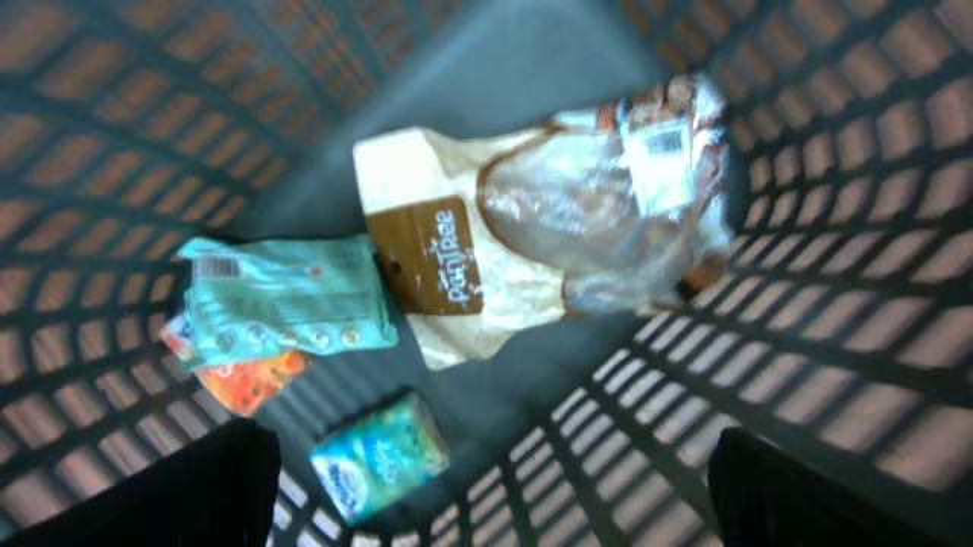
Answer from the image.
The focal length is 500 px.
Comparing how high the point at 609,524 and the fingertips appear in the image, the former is lower.
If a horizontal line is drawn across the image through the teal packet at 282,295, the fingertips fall below it.
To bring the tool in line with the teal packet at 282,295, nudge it left.
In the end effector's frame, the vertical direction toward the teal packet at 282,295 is down.
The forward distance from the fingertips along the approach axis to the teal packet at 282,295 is 18.6 cm.
